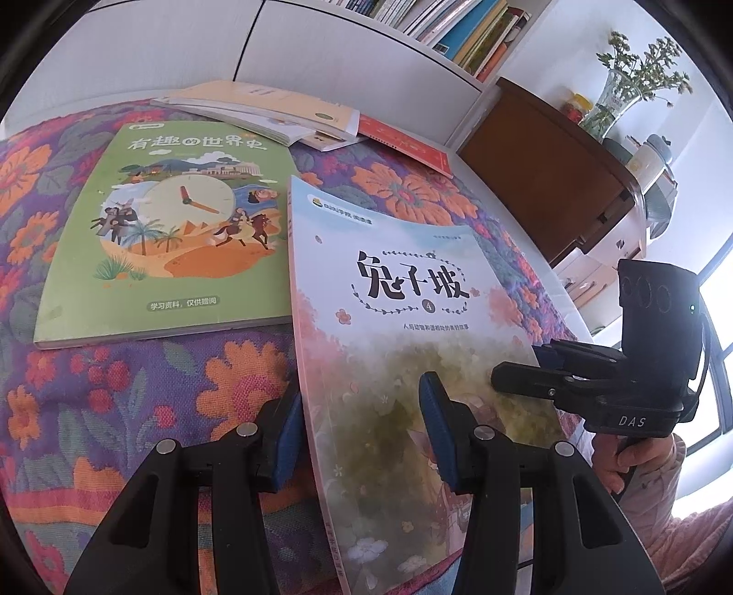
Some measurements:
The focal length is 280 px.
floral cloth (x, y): (x=137, y=412)
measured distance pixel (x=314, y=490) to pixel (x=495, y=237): 33 centimeters
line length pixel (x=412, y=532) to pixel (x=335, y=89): 57 centimeters
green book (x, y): (x=169, y=228)
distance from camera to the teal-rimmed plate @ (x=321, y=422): teal-rimmed plate not visible
